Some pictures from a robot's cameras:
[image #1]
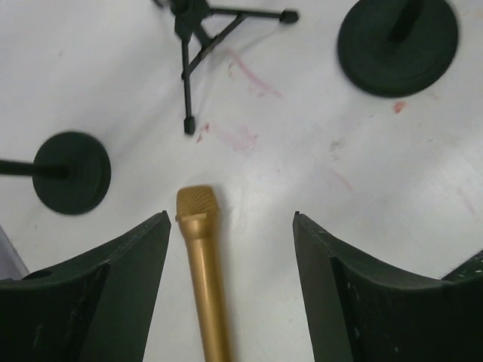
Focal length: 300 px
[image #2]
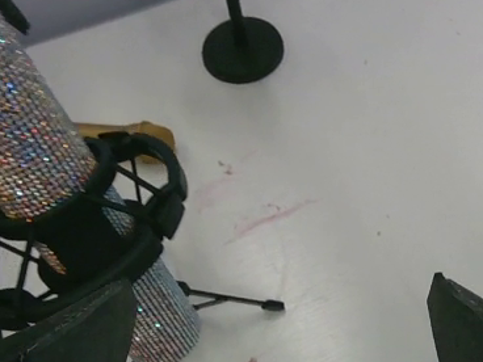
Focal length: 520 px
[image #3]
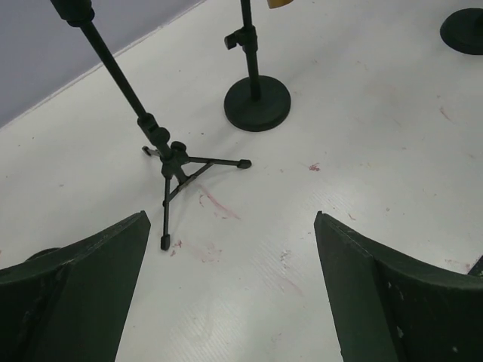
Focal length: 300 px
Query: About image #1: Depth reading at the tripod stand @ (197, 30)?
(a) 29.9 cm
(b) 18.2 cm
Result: (a)
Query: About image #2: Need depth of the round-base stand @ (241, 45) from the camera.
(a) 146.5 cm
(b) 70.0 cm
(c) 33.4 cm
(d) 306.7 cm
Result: (b)
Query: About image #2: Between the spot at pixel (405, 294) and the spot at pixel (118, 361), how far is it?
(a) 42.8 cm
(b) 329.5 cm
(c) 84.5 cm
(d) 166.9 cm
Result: (a)
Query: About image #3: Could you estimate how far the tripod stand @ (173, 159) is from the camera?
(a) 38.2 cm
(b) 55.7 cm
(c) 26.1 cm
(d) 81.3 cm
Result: (a)
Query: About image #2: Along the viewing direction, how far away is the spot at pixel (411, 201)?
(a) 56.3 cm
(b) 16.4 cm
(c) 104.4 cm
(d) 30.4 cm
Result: (a)
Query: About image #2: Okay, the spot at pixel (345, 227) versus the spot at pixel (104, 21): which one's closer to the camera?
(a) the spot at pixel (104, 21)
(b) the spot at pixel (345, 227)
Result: (b)
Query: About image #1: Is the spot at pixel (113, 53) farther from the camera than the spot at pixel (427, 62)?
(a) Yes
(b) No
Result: (a)
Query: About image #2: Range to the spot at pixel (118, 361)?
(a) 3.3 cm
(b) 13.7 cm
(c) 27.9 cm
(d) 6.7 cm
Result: (b)
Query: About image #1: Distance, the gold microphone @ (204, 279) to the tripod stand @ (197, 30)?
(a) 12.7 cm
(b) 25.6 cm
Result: (b)
